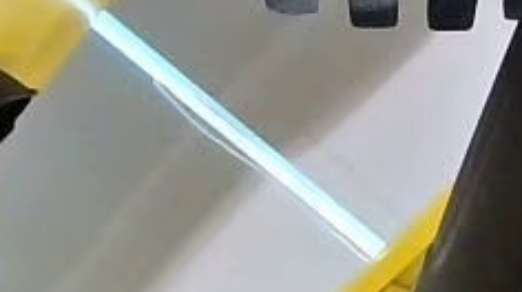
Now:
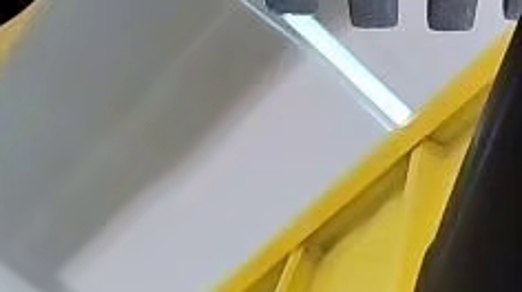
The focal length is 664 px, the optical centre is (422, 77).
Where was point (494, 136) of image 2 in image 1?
on the gripper
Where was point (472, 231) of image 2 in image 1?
on the gripper
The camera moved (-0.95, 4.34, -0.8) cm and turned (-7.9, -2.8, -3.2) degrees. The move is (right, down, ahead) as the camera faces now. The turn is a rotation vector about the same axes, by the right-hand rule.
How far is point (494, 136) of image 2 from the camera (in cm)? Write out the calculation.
Match in image 1: it moves with the camera, so can't triangulate
Depth ~ 7.1 cm
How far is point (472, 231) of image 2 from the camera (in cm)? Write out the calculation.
Match in image 1: it moves with the camera, so can't triangulate
Depth ~ 7.2 cm
